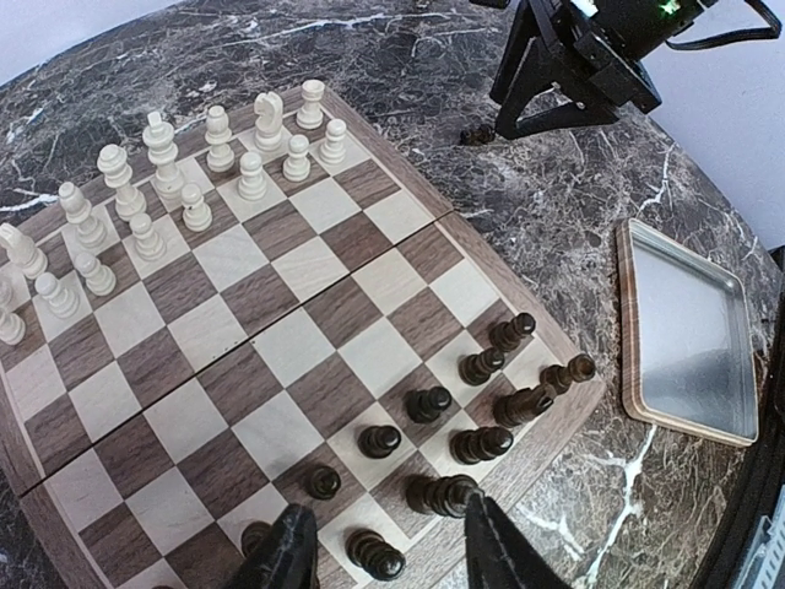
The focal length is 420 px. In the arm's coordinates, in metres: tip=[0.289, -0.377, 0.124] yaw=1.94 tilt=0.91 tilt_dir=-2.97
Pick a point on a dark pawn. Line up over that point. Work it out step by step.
Dark pawn: pixel (369, 551)
Going straight down, the gripper lands at: (344, 508)
Error right in the image ≈ 0.004 m
Error up in the image ≈ -0.014 m
Image right, in the arm's axes = (cos(yaw), sin(yaw)) = (cos(1.94), sin(1.94)) = (-0.361, 0.933)
Image up, in the arm's axes = (-sin(yaw), cos(yaw)) = (-0.933, -0.361)
Move = error right × image right + error up × image up = 0.004 × (-0.361, 0.933) + (-0.014) × (-0.933, -0.361) = (0.012, 0.009) m
Target = tip + move = (0.289, -0.377) + (0.012, 0.009) = (0.301, -0.368) m
Distance to move = √(0.012² + 0.009²) = 0.015 m
Lined up to begin with (within 0.02 m)? 0.015 < 0.02, so yes
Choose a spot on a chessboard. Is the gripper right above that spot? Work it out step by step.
Chessboard: pixel (169, 411)
Going straight down, the gripper lands at: (344, 508)
Error right in the image ≈ -0.080 m
Error up in the image ≈ 0.037 m
Image right, in the arm's axes = (cos(yaw), sin(yaw)) = (cos(1.94), sin(1.94)) = (-0.361, 0.933)
Image up, in the arm's axes = (-sin(yaw), cos(yaw)) = (-0.933, -0.361)
Move = error right × image right + error up × image up = -0.080 × (-0.361, 0.933) + 0.037 × (-0.933, -0.361) = (-0.006, -0.088) m
Target = tip + move = (0.289, -0.377) + (-0.006, -0.088) = (0.283, -0.465) m
Distance to move = √((-0.006)² + (-0.088)²) = 0.088 m
Lined up (within 0.02 m)? 0.088 ≥ 0.02, so no
